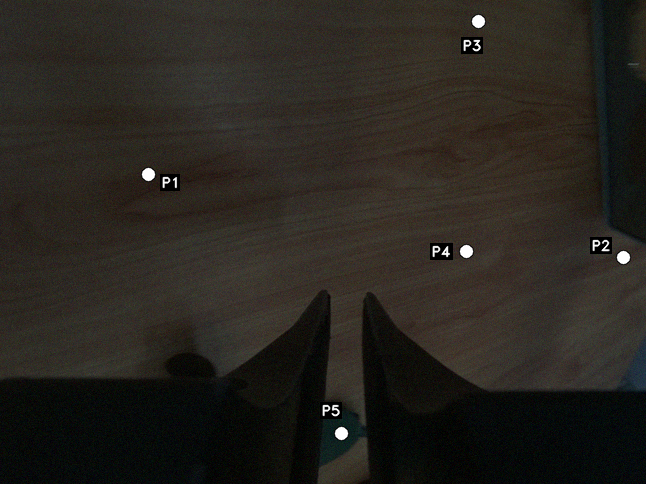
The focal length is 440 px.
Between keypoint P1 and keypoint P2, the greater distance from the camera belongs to keypoint P2.
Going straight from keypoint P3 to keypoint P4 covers 120 millimetres.
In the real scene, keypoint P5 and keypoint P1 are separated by 184 millimetres, point to point.
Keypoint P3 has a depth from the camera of 176 millimetres.
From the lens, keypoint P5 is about 251 millimetres away.
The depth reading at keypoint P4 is 245 millimetres.
